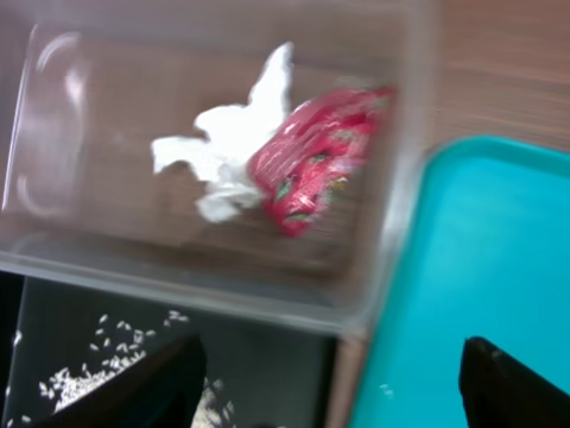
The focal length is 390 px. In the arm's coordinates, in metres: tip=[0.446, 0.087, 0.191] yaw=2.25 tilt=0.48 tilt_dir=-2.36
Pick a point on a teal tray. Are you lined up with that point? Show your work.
Teal tray: at (555, 265)
Going straight down, the gripper lands at: (346, 264)
Error right in the image ~ 0.155 m
Error up in the image ~ 0.002 m
Image right, in the arm's axes = (cos(yaw), sin(yaw)) = (cos(2.25), sin(2.25)) = (-0.628, 0.778)
Image up, in the arm's axes = (-sin(yaw), cos(yaw)) = (-0.778, -0.628)
Move = error right * image right + error up * image up = 0.155 * (-0.628, 0.778) + 0.002 * (-0.778, -0.628) = (-0.099, 0.119) m
Goal = tip + move = (0.446, 0.087) + (-0.099, 0.119) = (0.347, 0.206) m
Length of the move = sqrt((-0.099)**2 + 0.119**2) = 0.155 m
Lined up (within 0.02 m)? 0.155 >= 0.02, so no
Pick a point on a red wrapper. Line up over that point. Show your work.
Red wrapper: at (312, 153)
Going straight down, the gripper lands at: (346, 264)
Error right in the image ~ -0.020 m
Error up in the image ~ 0.074 m
Image right, in the arm's axes = (cos(yaw), sin(yaw)) = (cos(2.25), sin(2.25)) = (-0.628, 0.778)
Image up, in the arm's axes = (-sin(yaw), cos(yaw)) = (-0.778, -0.628)
Move = error right * image right + error up * image up = -0.020 * (-0.628, 0.778) + 0.074 * (-0.778, -0.628) = (-0.045, -0.062) m
Goal = tip + move = (0.446, 0.087) + (-0.045, -0.062) = (0.401, 0.025) m
Length of the move = sqrt((-0.045)**2 + (-0.062)**2) = 0.077 m
Already lined up (within 0.02 m)? 0.077 >= 0.02, so no
